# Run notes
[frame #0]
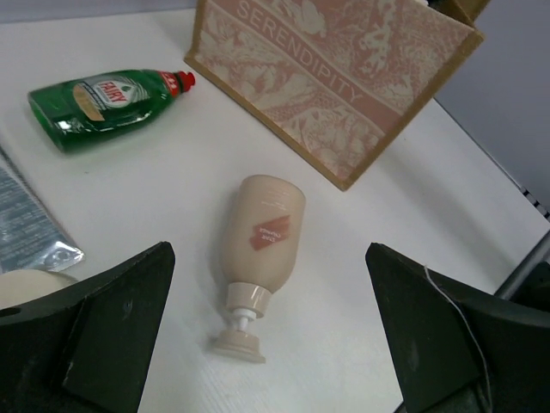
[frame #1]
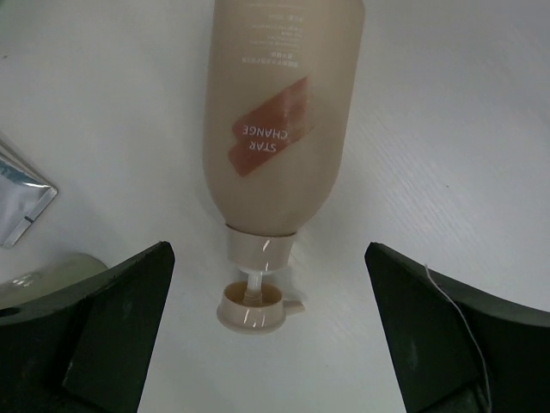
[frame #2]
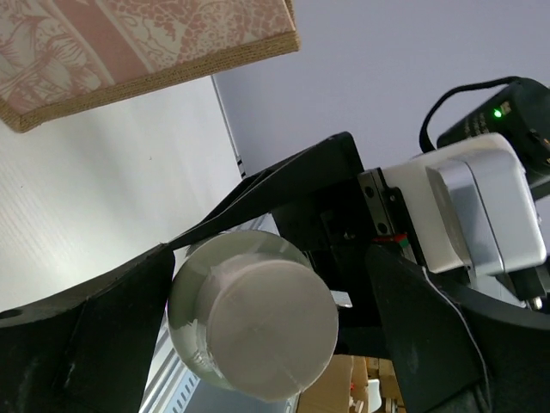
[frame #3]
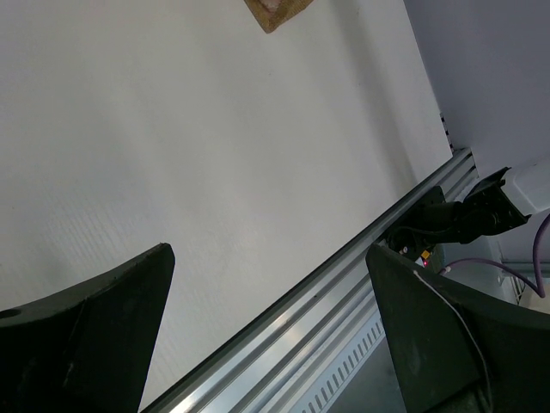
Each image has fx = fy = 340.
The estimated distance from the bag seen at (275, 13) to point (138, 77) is nineteen centimetres.
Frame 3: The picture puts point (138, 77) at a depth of twenty-eight centimetres.
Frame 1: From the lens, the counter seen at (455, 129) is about twenty-two centimetres away.
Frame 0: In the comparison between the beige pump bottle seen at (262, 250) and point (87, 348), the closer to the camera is point (87, 348).
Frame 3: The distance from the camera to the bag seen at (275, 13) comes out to thirty-eight centimetres.
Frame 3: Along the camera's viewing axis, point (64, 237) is twenty-three centimetres out.
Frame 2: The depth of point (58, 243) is thirty-two centimetres.
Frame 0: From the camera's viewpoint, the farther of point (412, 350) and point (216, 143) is point (216, 143).
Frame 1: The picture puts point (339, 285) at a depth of twenty-five centimetres.
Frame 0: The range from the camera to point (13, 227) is thirty-three centimetres.
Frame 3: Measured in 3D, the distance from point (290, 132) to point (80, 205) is twenty-three centimetres.
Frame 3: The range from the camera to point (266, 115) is thirty-seven centimetres.
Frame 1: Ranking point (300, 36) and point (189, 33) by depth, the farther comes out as point (189, 33).
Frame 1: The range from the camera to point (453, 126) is twenty-two centimetres.
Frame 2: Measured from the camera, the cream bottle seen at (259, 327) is twelve centimetres away.
